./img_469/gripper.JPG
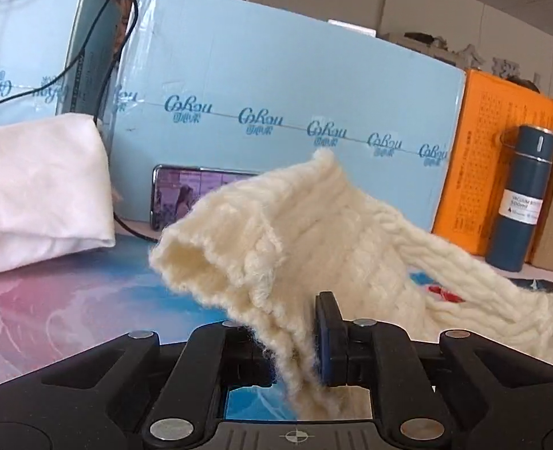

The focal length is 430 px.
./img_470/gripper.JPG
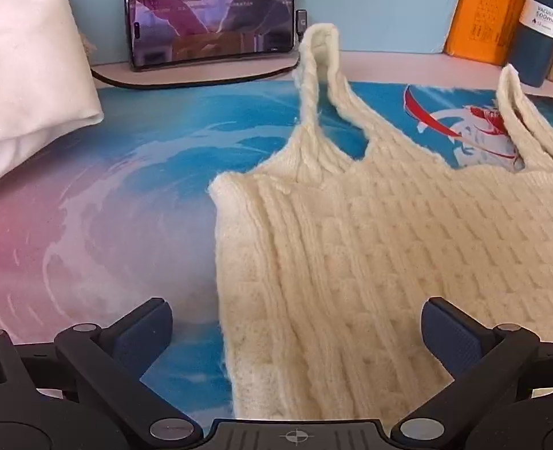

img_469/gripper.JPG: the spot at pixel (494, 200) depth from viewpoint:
62.8 cm.
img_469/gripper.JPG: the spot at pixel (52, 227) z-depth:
29.1 cm.
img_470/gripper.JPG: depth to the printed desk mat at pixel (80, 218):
19.8 cm.
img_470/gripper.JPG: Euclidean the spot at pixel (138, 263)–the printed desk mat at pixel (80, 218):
4.5 cm.
